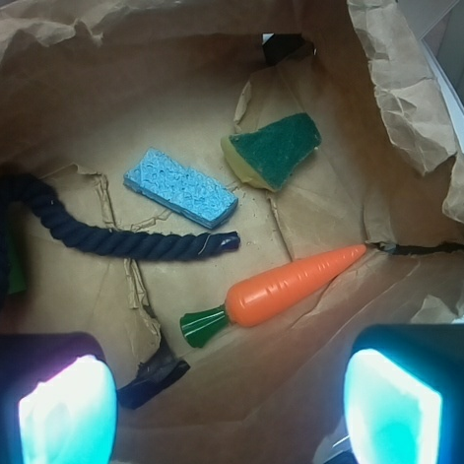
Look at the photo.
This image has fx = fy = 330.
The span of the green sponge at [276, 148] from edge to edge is 0.035 metres.
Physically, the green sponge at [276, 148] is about 0.058 metres in length.
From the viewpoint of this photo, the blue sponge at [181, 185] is 0.206 metres away.
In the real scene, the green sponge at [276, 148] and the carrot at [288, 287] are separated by 0.086 metres, point to point.
